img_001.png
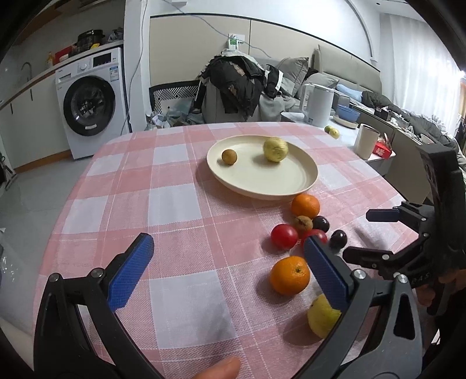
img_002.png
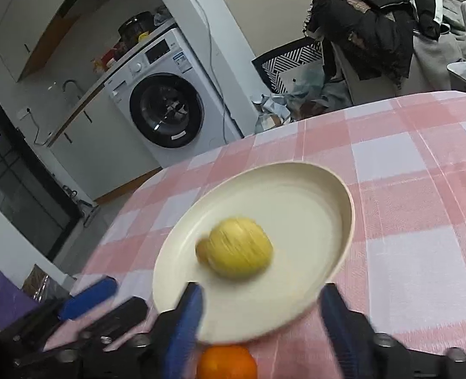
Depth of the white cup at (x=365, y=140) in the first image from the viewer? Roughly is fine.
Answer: 68cm
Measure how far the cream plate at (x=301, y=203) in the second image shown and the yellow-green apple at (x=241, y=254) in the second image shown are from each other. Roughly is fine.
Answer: 8cm
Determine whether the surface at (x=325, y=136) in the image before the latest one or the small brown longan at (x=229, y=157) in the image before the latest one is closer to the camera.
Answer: the small brown longan at (x=229, y=157) in the image before the latest one
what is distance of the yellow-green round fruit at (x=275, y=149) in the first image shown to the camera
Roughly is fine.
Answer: 39cm
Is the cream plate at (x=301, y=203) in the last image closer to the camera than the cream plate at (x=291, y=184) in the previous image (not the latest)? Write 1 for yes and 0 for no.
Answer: 1
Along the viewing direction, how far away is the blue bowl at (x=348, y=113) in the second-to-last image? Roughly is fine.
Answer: 113cm
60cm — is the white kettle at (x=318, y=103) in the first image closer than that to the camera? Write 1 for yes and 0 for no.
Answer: 0
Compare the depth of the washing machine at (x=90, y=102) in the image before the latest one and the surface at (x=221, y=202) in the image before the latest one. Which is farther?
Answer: the washing machine at (x=90, y=102) in the image before the latest one
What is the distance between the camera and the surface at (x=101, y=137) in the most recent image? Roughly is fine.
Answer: 227cm
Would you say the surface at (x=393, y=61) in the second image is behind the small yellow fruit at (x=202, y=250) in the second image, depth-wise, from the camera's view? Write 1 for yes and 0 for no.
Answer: 1
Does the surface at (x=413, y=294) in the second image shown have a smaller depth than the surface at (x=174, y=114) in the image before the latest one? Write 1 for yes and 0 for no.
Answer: 1
